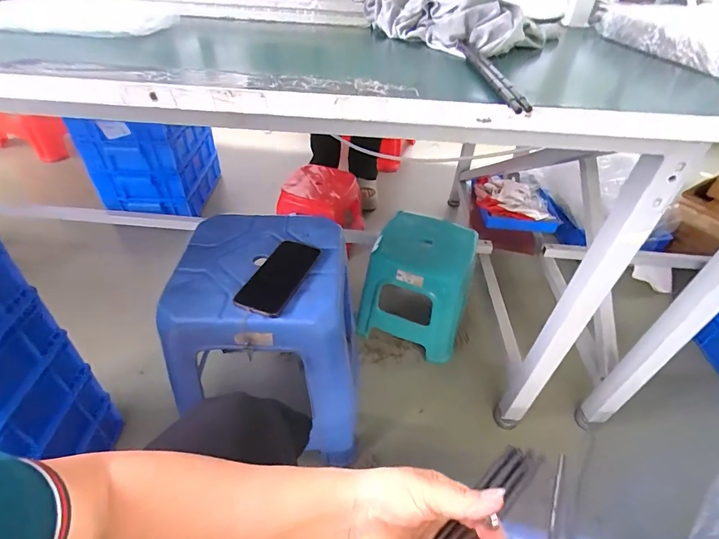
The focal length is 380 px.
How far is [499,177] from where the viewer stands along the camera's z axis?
127.4 cm

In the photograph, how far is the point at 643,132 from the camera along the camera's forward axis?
32.4cm

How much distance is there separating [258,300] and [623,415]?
0.943m

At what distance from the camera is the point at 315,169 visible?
1296mm

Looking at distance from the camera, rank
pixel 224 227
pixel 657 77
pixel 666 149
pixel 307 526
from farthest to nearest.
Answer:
pixel 224 227 → pixel 657 77 → pixel 666 149 → pixel 307 526

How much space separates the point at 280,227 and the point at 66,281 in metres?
1.105

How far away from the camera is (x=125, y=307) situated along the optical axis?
141.5 cm

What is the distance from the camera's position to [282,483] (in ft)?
1.041

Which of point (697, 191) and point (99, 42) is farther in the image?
point (697, 191)

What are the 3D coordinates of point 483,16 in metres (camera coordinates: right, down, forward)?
(0.143, -0.293, 0.446)

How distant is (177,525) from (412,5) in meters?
0.614

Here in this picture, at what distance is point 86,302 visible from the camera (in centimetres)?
138.5

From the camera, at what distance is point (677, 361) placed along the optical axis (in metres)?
0.910

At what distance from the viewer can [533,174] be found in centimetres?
134.9

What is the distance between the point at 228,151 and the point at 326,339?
1508mm

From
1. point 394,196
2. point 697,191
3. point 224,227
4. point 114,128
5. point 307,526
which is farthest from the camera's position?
point 394,196

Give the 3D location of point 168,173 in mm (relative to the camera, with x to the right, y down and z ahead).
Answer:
(-637, -319, 1282)

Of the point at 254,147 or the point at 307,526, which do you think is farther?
the point at 254,147

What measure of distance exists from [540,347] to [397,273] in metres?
0.331

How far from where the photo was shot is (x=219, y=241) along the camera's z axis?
2.302 ft

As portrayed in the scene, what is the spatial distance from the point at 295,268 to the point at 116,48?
0.364 m

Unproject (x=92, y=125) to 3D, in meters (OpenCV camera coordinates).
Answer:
(-0.813, -0.439, 1.172)

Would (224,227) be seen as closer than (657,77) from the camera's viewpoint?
No
